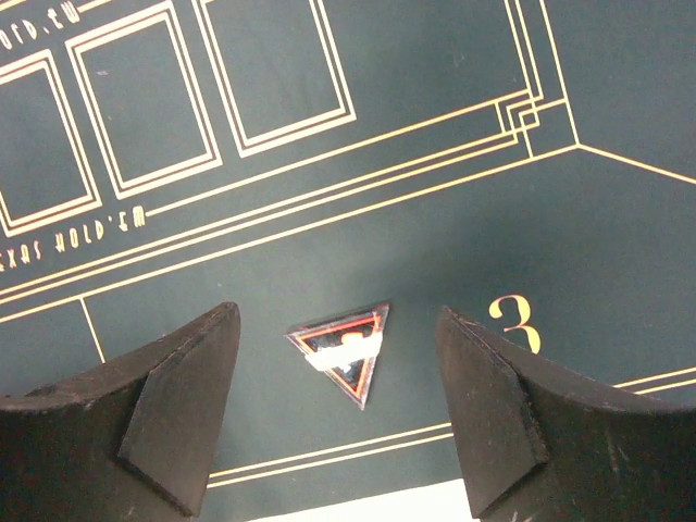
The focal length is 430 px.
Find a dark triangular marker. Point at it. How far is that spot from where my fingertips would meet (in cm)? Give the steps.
Where the fingertips would meet: at (337, 313), depth ≈ 14.9 cm
Dark triangular marker: at (342, 345), depth ≈ 27.8 cm
Ahead = object depth − fingertip depth = 27.8 − 14.9 = 12.9 cm
Right of the fingertips ≈ 0.1 cm
Down from the fingertips ≈ 3.7 cm
Straight-line distance = √(ahead² + right² + down²) = √(12.9² + 0.1² + 3.7²) = 13.4 cm
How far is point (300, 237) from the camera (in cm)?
27.8
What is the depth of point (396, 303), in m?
0.275
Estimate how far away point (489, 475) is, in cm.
9.6
